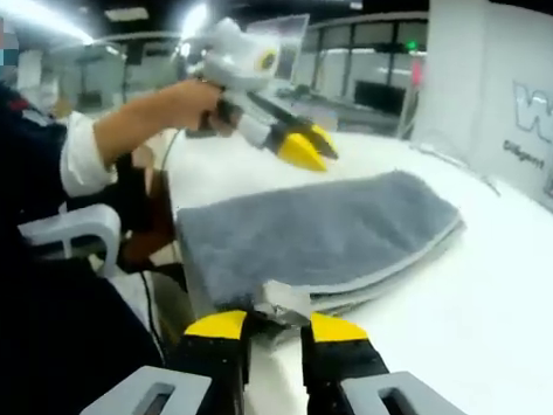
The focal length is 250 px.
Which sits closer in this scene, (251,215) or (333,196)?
(251,215)

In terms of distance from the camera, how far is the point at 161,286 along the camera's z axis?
284 millimetres

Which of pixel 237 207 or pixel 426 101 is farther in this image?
pixel 426 101

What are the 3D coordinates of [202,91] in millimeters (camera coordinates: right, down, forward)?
(-81, -128, 245)

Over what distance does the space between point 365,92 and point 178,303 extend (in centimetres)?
437.4

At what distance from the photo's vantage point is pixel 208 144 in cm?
51.7

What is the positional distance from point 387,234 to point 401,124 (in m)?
2.962

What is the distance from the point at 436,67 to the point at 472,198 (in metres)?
2.798

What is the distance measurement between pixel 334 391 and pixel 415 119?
329.8 centimetres

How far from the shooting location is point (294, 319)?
0.092m

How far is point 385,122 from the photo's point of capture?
2515 millimetres

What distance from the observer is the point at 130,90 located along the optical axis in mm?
3511

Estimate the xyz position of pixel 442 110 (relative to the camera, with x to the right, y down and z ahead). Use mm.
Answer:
(1968, -1113, 2271)

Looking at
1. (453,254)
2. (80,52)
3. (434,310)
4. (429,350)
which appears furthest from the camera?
(80,52)

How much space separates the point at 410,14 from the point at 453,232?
4.274 m

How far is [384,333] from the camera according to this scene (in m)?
0.153

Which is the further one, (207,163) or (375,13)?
(375,13)

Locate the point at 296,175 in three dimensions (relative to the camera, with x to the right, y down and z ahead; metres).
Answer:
(0.033, -0.052, 0.407)

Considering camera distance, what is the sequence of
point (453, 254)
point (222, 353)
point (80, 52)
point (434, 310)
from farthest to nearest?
point (80, 52) → point (453, 254) → point (434, 310) → point (222, 353)

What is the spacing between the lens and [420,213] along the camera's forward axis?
0.265 m

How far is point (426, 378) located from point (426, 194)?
0.853ft

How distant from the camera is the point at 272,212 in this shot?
0.229 meters

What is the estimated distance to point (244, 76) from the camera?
0.738 feet
